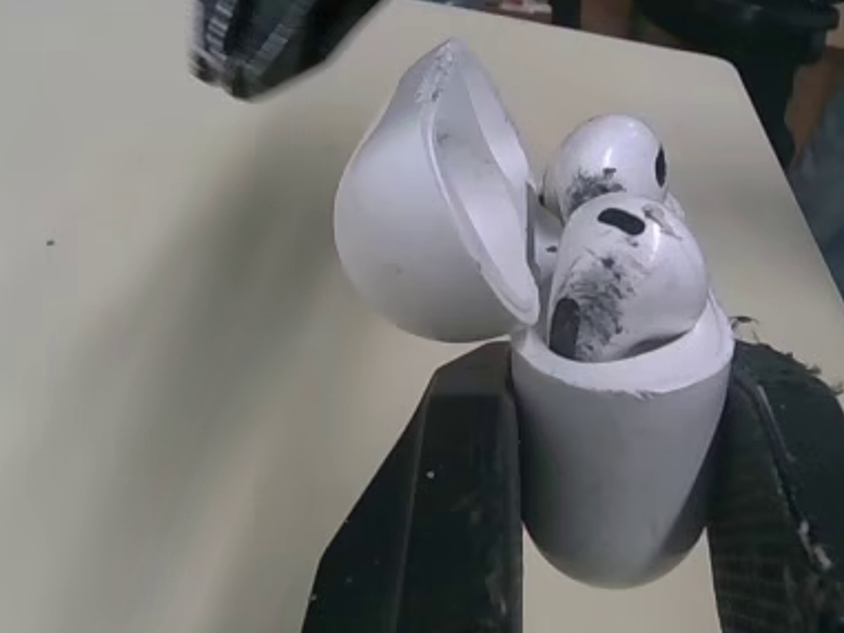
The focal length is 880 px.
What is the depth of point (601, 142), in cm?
8.2
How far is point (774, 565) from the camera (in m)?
0.066
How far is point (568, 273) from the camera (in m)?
0.074
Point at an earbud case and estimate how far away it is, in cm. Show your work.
Pixel: (446, 233)
Endpoints: (394, 93), (701, 530)
Apparent size = √((701 − 394)² + (530 − 93)²) = 534 px
Physical size ≈ 5.0 cm
Distance = focal length × physical size / apparent size = 880 × 5.0 / 534 = 8.2 cm
